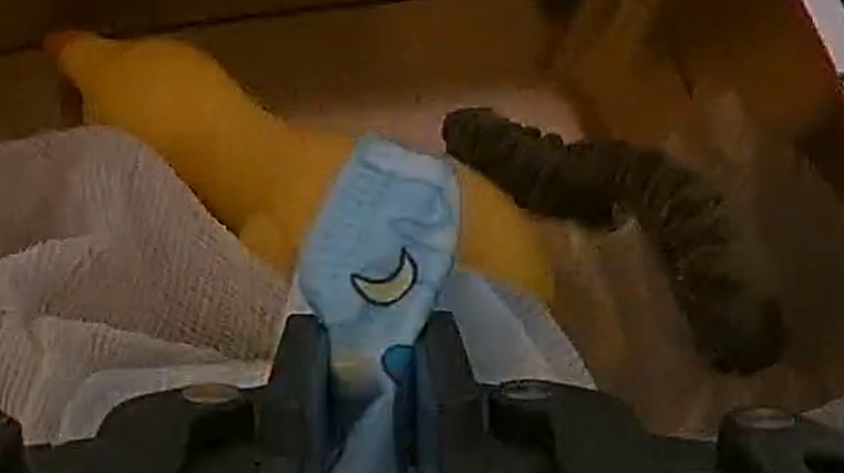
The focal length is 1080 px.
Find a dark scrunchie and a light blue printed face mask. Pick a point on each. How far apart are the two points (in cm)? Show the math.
Dark scrunchie: at (637, 192), depth ≈ 19.3 cm
Light blue printed face mask: at (385, 235), depth ≈ 15.7 cm
Difference in the image plane ≈ 4.7 cm
Depth difference = 19.3 − 15.7 = 3.6 cm
Distance = √(difference in the image plane² + depth difference²) = √(4.7² + 3.6²) = 5.9 cm
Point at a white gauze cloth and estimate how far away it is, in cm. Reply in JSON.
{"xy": [79, 262], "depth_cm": 16.0}
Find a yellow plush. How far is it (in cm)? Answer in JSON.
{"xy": [206, 119], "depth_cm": 20.0}
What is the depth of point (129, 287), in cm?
16.2
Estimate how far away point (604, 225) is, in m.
0.193
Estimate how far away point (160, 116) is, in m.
0.200
